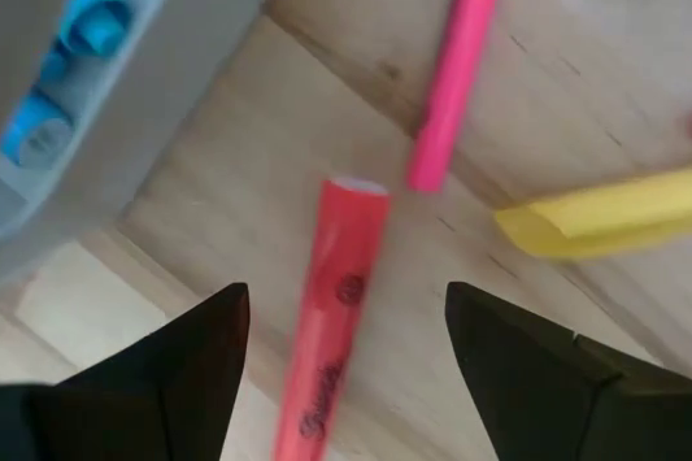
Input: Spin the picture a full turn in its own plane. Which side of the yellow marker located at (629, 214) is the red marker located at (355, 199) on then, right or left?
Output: left
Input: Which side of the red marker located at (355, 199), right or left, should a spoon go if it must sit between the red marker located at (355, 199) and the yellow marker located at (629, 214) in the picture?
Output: right
